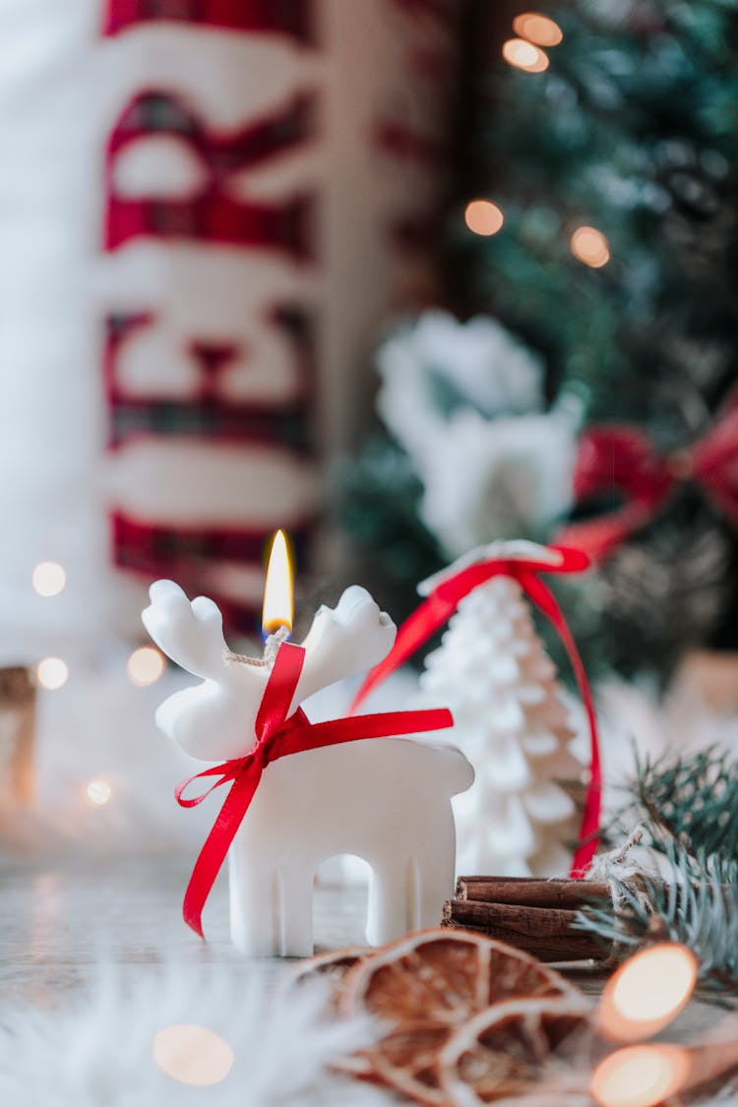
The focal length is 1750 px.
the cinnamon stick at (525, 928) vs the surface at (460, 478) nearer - The cinnamon stick at (525, 928).
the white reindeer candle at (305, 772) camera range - 16.5 inches.
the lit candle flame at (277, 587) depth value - 17.0 inches.
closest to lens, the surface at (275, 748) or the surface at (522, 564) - The surface at (275, 748).
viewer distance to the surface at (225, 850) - 16.4 inches.
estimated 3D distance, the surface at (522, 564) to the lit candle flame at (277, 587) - 3.4 inches.
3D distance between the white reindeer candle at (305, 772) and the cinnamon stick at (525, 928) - 2.5 inches.
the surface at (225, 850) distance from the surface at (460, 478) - 9.4 inches.
